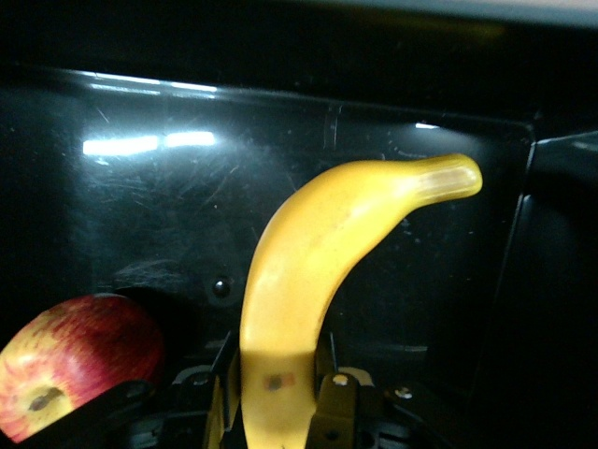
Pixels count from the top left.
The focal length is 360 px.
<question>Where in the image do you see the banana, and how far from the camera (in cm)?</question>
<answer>(318, 271), 12.0 centimeters</answer>
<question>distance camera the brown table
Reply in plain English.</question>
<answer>I can't spot any brown table.</answer>
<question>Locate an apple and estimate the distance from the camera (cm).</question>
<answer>(79, 366), 15.2 centimeters</answer>
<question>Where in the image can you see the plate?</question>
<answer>This image doesn't seem to have a plate in it.</answer>
